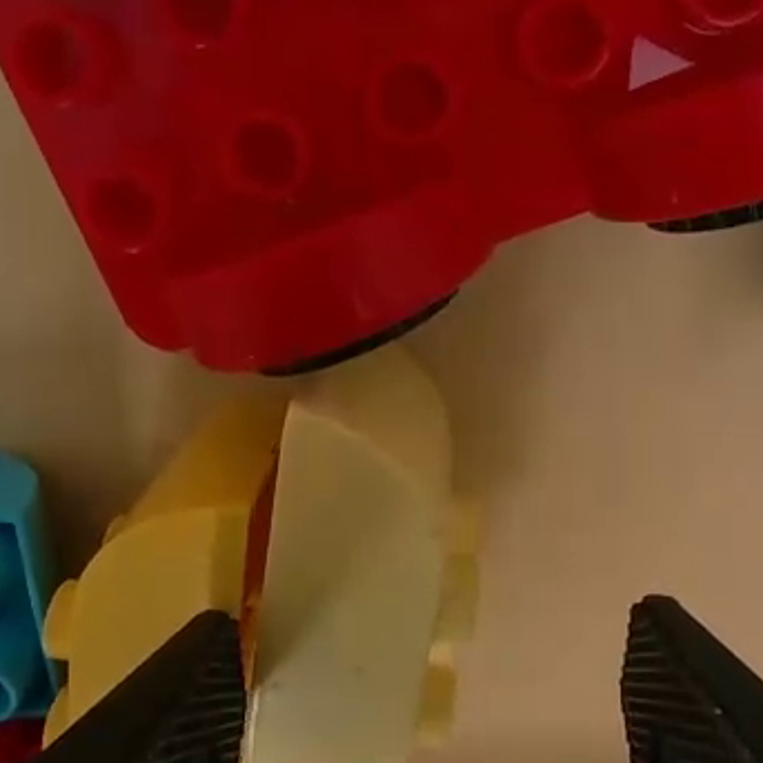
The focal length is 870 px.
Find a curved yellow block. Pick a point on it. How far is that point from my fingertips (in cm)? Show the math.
Where the fingertips would meet: pixel (437, 652), depth ≈ 9.5 cm
Curved yellow block: pixel (372, 568), depth ≈ 9.6 cm
Ahead = object depth - fingertip depth = 9.6 - 9.5 = 0.1 cm
Right of the fingertips ≈ -0.7 cm
Down from the fingertips ≈ -0.9 cm
Distance = sqrt(ahead^2 + right^2 + down^2) = sqrt(0.1^2 + (-0.7)^2 + (-0.9)^2) = 1.1 cm
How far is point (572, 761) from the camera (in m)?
0.14
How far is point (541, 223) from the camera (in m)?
0.09
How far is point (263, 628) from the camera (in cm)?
9.8
